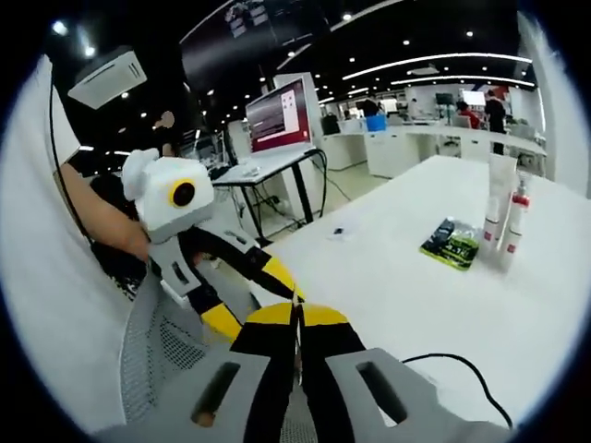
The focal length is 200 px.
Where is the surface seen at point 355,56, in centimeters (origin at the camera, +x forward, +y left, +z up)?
(344.9, -142.8, 399.3)

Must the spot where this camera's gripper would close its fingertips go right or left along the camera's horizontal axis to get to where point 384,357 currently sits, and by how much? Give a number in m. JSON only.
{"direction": "right", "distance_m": 0.021}

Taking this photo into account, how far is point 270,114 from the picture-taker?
65.3 cm

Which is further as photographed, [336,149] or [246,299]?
[336,149]

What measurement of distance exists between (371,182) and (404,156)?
68.1cm

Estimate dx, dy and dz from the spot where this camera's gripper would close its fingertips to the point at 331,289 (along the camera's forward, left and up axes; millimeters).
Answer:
(183, -47, -65)

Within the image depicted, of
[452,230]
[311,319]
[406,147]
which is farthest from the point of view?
[406,147]

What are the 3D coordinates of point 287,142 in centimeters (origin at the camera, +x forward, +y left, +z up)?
(63.4, 3.3, 25.7)

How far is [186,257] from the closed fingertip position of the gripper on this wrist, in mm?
117

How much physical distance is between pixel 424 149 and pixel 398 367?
3.39 metres

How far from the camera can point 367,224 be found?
0.46m

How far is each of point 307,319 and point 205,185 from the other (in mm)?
142

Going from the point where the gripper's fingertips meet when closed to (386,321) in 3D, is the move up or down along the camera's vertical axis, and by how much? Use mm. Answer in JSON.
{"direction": "down", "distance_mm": 89}

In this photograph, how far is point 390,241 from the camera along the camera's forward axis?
1.245ft

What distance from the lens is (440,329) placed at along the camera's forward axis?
0.18m

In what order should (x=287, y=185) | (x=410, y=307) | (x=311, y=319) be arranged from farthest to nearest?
(x=287, y=185), (x=410, y=307), (x=311, y=319)

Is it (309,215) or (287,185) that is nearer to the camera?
(309,215)

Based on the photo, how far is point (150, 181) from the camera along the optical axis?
0.405 feet

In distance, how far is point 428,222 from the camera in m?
0.39

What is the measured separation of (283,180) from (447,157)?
157.5 centimetres

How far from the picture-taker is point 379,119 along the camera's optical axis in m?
2.65

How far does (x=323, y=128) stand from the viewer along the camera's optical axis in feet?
11.85

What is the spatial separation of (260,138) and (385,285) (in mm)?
689

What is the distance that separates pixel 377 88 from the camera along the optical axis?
454.9cm

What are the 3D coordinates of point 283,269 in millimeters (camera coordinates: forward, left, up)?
(174, 13, -48)

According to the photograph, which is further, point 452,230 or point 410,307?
point 452,230

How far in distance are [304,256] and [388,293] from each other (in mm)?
201
